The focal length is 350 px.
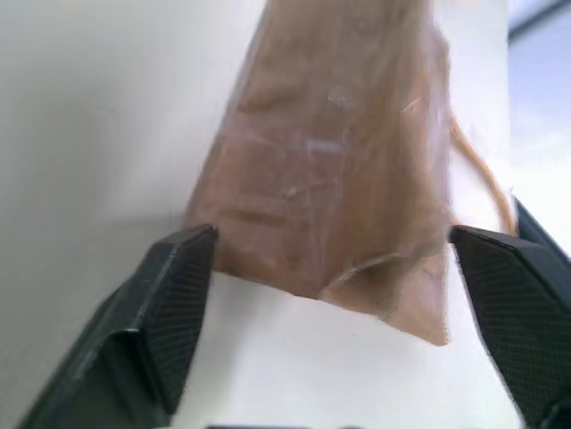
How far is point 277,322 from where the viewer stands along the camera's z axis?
4.69 inches

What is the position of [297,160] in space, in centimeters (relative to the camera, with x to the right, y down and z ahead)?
(0.5, -1.8, 11.8)

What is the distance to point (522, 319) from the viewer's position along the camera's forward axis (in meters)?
0.07

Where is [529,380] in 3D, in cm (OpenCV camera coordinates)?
(4.8, 3.2, 6.7)

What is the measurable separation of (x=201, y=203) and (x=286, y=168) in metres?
0.03

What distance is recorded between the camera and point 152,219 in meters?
0.11

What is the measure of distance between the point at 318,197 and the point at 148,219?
0.05 metres

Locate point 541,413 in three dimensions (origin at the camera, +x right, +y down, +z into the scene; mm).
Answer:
(48, 37, 64)

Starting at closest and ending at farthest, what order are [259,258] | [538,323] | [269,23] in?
[538,323] → [259,258] → [269,23]

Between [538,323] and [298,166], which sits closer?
[538,323]

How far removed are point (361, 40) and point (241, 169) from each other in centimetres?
7.9

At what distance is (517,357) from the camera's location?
0.235 ft

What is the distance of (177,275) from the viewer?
0.07 metres

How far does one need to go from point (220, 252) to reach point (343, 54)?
0.313ft

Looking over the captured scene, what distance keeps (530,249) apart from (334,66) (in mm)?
99

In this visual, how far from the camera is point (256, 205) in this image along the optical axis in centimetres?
10.8

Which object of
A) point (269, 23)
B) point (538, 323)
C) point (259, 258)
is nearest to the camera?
point (538, 323)

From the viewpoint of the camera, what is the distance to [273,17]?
150 millimetres

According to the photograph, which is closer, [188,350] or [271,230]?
[188,350]

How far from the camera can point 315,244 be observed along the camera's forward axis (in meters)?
0.10

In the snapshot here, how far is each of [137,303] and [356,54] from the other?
12.6 cm

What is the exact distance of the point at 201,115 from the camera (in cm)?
13.4
